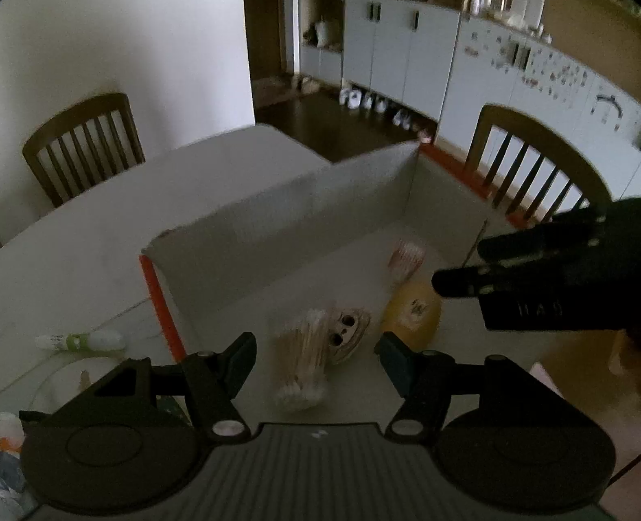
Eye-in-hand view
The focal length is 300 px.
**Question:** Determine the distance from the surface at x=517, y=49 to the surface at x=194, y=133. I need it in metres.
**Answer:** 1.605 metres

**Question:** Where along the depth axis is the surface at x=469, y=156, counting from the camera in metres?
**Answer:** 0.754 metres

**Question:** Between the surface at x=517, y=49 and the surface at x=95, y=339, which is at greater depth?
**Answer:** the surface at x=517, y=49

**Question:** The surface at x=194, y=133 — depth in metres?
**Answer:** 1.087 metres

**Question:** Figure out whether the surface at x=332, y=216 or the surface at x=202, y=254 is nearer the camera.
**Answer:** the surface at x=202, y=254

